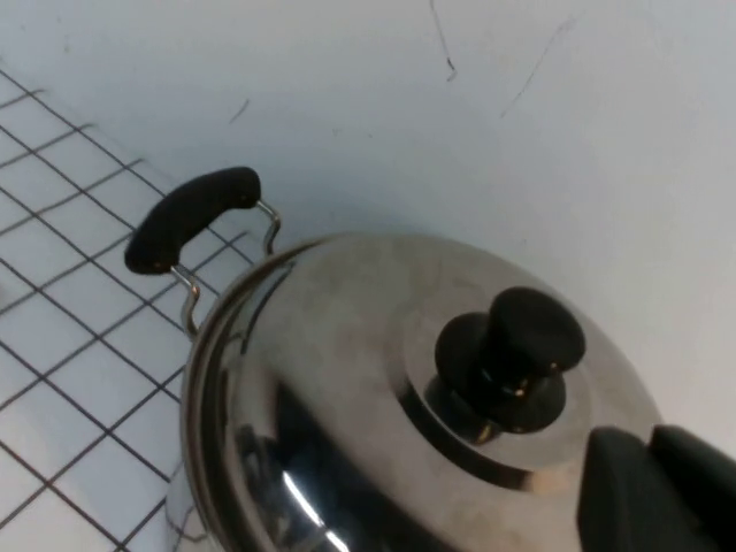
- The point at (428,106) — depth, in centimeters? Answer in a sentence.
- Along the camera's viewing axis, the point at (428,106) is 39.5cm out.
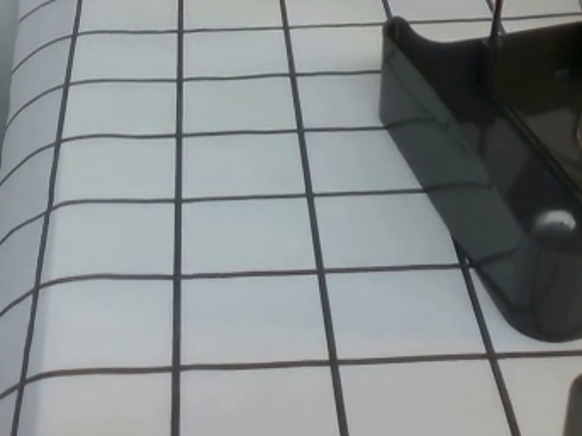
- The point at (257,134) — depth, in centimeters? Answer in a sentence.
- Along the camera's viewing axis, the point at (257,134) is 45.8cm out.
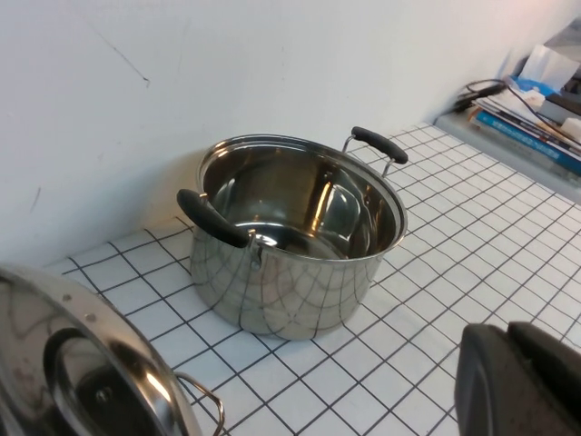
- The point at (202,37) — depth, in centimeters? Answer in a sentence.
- Along the camera's viewing axis, the point at (202,37) is 56.2cm out.
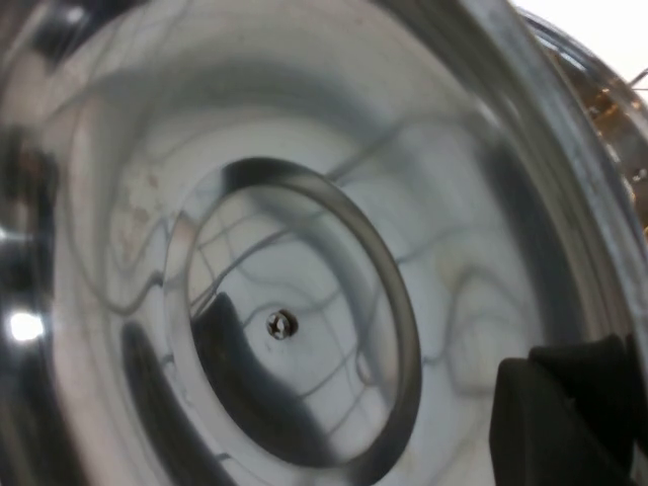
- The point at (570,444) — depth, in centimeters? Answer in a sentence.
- Along the camera's viewing axis, the point at (570,444) is 8.1cm out.
